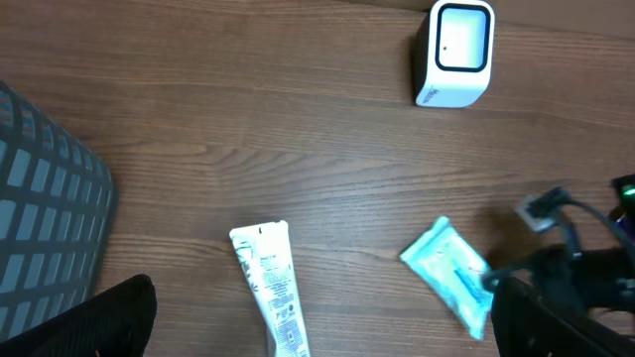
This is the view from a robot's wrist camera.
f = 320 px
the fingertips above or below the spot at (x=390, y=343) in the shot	Above.
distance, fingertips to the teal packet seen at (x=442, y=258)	14.5 in.
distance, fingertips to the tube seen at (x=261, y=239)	11.9 in.
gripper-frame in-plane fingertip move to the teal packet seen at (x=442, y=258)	6.3 in right and 8.1 in down.
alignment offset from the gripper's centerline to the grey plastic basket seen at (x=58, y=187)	8.6 in left and 2.0 in down.
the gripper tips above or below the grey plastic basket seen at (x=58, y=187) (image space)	Below.
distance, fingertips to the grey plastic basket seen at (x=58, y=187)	11.0 in.
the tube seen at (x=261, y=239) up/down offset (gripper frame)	6.4 in down.
